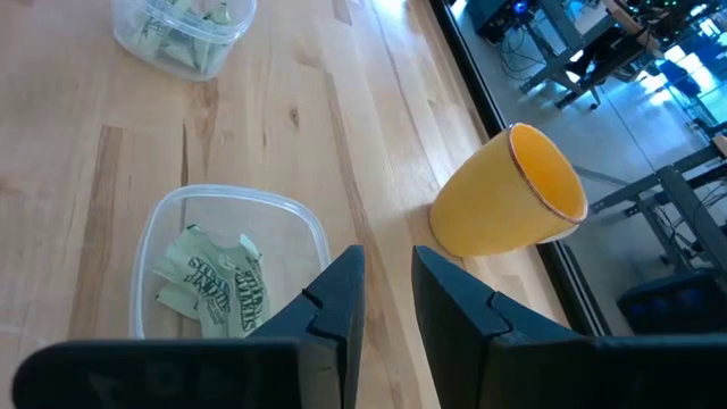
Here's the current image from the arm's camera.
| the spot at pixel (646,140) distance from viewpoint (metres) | 4.00 |
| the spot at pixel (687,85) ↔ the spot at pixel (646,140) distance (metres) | 0.67 |
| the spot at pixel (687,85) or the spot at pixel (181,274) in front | spot at pixel (181,274) |
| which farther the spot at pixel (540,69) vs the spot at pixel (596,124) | spot at pixel (596,124) |
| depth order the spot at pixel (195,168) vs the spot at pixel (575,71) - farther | spot at pixel (575,71) |
